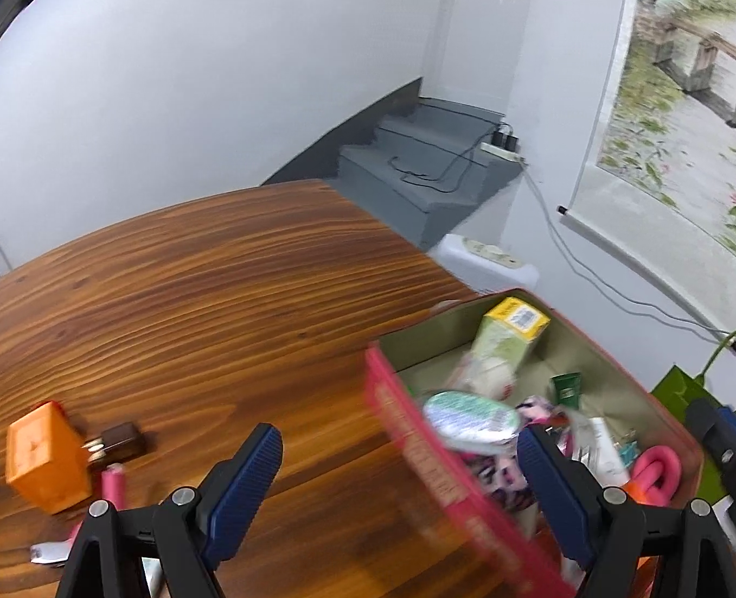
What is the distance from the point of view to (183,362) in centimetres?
26.7

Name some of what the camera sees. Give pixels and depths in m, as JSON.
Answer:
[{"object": "grey stairs", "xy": [426, 171], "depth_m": 1.477}, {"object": "wooden table", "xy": [187, 301], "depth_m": 0.336}, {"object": "pink container", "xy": [448, 475], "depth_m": 0.164}]

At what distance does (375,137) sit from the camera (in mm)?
1824

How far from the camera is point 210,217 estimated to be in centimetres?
51.6

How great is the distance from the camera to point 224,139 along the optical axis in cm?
147.6

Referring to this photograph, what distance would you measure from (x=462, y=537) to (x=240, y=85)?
6.054 feet

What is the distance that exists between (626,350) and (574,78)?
1006 mm

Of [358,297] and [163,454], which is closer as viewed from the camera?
[163,454]

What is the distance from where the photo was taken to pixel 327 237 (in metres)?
0.473

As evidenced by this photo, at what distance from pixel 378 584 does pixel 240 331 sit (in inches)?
9.70

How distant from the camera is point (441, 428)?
0.194 m

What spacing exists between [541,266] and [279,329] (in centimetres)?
119.1

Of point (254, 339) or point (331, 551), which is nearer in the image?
point (331, 551)

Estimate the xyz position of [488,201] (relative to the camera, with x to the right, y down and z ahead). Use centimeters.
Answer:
(47.8, -40.3, 125.0)

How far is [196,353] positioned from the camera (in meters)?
0.277

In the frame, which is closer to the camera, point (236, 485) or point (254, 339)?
point (236, 485)

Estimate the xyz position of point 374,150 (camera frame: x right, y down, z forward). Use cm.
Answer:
(2.3, -86.5, 181.2)

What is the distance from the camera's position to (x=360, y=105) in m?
1.684
